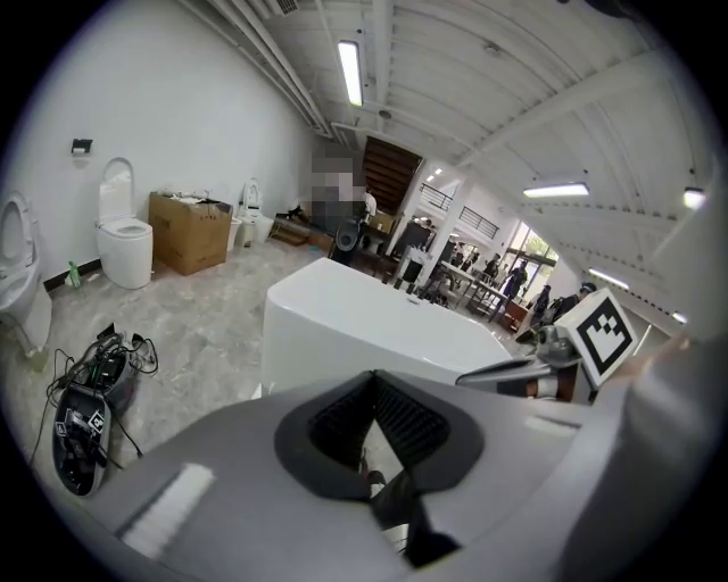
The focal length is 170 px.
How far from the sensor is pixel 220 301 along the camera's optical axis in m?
1.102

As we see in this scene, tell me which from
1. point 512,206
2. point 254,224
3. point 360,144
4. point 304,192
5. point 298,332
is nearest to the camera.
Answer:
point 298,332

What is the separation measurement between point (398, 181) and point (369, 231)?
191.8 cm

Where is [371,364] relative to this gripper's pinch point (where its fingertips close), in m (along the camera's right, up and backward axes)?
(0.006, -0.225, -0.496)

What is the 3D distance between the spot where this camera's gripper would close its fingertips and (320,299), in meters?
0.620

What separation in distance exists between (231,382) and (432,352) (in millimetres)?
992

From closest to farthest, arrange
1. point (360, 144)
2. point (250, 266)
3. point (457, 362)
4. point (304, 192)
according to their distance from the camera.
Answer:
point (457, 362) < point (250, 266) < point (360, 144) < point (304, 192)

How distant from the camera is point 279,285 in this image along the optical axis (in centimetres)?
65.8

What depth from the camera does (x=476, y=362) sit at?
72.0 centimetres

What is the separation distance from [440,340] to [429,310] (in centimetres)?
34.7

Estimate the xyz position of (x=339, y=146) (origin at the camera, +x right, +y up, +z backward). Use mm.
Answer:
(-771, 3938, -3853)

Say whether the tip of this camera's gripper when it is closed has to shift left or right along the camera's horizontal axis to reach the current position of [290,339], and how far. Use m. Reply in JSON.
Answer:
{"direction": "left", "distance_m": 0.300}

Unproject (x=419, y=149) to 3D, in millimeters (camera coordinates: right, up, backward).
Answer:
(984, 2690, -2670)

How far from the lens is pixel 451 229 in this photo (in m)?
3.239

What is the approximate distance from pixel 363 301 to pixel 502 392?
0.742 meters

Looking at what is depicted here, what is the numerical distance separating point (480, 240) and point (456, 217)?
235.66 inches

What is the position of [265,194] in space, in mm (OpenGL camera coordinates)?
(-1928, 1793, -2719)

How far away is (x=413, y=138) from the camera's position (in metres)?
2.555

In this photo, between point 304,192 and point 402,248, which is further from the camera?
point 304,192

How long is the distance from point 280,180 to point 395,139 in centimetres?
241.1

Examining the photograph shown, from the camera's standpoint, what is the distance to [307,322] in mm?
566

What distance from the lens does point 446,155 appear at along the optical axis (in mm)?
2653

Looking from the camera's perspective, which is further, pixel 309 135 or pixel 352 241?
pixel 309 135

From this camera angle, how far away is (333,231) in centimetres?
364.3

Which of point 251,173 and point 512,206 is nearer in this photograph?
point 251,173

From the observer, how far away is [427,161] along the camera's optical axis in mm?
3033

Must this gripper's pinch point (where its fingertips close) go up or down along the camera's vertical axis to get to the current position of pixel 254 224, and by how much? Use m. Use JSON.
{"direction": "up", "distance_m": 0.966}
